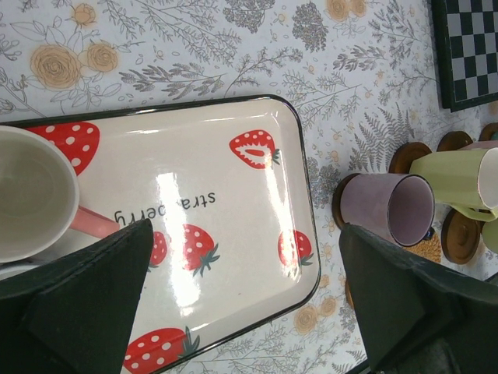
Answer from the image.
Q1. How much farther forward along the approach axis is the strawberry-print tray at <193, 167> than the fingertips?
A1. 6.7 inches

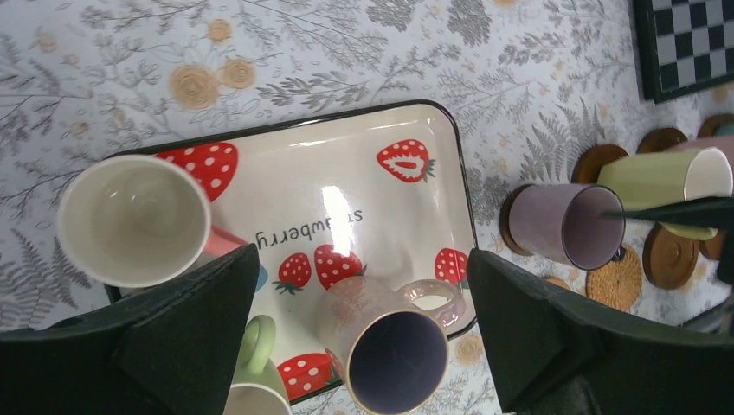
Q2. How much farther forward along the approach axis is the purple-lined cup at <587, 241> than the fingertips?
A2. 6.2 inches

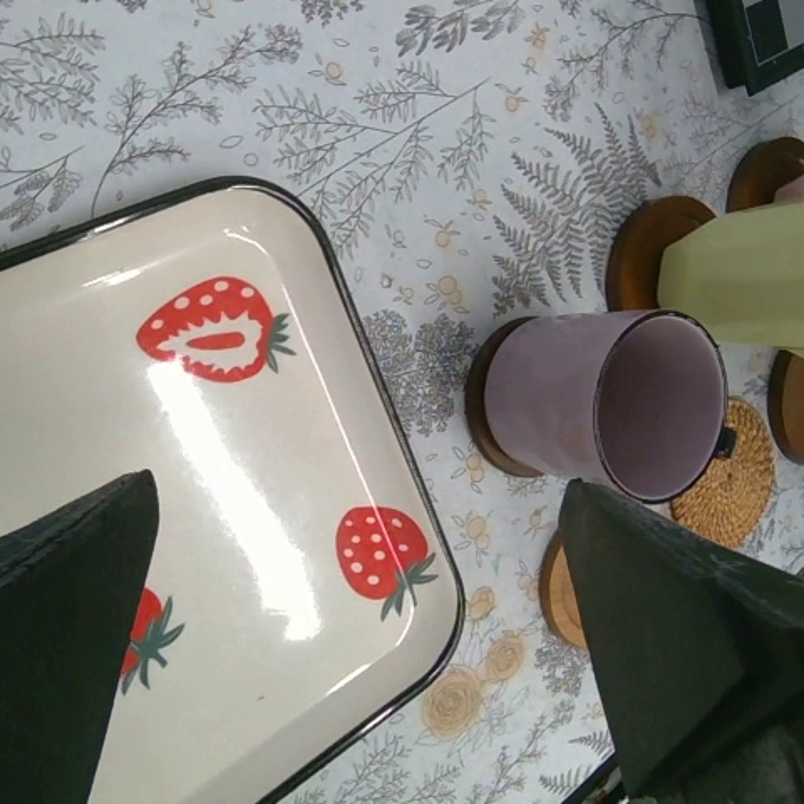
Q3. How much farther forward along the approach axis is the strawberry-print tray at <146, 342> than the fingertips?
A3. 5.3 inches

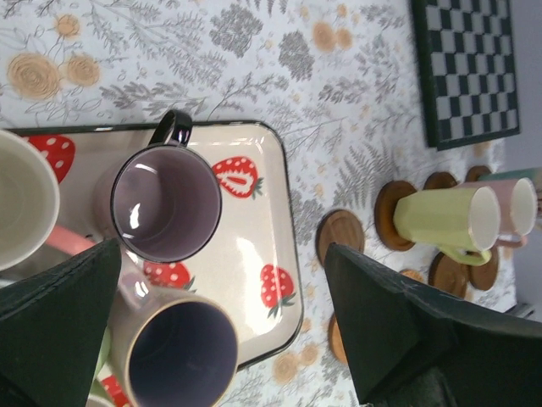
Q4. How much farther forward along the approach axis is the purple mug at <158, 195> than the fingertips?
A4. 6.1 inches

